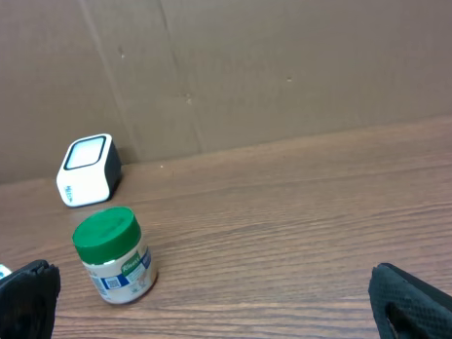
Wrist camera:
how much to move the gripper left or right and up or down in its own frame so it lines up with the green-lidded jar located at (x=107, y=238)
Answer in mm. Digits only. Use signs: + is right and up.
[-110, -122]
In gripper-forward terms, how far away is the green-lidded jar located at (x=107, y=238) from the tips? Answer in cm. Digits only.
17.5
